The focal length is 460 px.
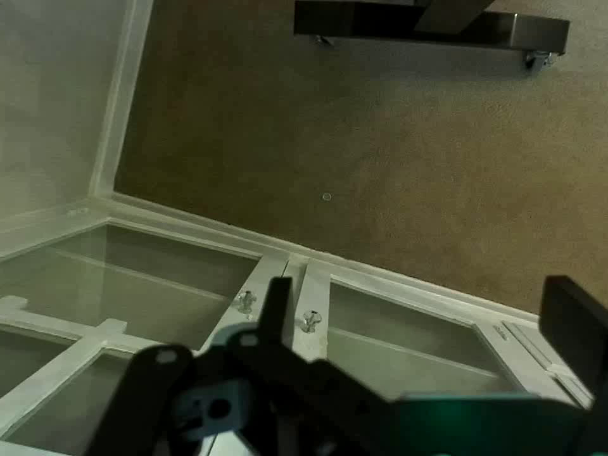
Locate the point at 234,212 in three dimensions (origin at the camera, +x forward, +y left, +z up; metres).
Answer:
(1.294, 0.191, 0.043)

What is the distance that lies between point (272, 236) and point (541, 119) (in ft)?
2.526

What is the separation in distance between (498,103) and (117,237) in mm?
971

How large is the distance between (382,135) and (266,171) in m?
0.326

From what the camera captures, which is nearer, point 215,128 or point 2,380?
point 2,380

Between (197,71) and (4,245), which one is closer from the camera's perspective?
(4,245)

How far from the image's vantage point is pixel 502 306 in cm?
121.2

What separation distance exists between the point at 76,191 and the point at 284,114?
1.791ft

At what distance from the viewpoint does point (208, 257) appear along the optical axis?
3.462ft

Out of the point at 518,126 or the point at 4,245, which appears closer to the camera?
the point at 4,245

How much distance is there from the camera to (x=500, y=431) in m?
0.085

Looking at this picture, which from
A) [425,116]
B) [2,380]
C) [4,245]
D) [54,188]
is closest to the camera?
[2,380]

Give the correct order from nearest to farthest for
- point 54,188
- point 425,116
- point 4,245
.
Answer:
point 4,245 < point 54,188 < point 425,116

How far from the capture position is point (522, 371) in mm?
885

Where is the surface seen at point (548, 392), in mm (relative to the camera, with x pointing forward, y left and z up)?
(828, -451, -303)

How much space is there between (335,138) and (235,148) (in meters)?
0.270

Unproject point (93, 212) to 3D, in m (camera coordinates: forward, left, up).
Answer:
(1.145, 0.501, 0.037)

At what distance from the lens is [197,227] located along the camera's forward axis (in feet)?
4.106

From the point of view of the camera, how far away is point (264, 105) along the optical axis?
1.233 meters

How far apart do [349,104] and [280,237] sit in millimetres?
401

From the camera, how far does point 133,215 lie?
3.920 ft

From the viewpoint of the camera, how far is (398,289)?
1183mm

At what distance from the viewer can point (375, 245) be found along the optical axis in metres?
1.267
